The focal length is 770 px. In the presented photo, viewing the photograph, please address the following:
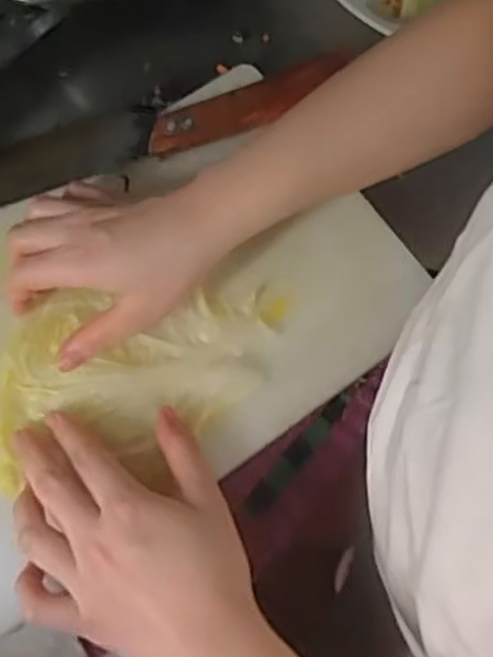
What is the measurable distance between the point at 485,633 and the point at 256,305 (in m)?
0.209

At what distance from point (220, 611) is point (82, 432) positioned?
11.3cm

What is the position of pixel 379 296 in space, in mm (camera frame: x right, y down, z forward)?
(77, -20, 451)

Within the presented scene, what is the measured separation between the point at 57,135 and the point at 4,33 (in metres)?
0.104

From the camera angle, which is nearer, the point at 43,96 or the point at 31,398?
the point at 31,398

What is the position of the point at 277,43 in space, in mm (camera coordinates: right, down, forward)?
(23, -215, 555)

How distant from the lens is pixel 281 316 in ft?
1.494

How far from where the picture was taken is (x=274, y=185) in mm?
411

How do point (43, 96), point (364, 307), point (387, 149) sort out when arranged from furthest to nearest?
1. point (43, 96)
2. point (364, 307)
3. point (387, 149)

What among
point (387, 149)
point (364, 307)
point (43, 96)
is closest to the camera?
point (387, 149)

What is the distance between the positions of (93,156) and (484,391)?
309mm

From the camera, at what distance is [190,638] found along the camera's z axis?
0.369 meters

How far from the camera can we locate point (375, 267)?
1.495ft

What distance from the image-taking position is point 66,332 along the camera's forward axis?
458mm

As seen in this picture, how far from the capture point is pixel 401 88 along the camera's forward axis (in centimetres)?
37.9

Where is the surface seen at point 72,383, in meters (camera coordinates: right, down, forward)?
(-0.098, 0.028, 0.453)

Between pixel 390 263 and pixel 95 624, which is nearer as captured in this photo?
pixel 95 624

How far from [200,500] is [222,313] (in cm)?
10.8

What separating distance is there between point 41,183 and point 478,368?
31.8cm

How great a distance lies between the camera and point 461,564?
32.0 cm

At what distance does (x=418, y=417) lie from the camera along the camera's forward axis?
1.137 ft

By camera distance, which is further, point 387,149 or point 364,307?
point 364,307

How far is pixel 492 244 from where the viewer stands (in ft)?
0.839
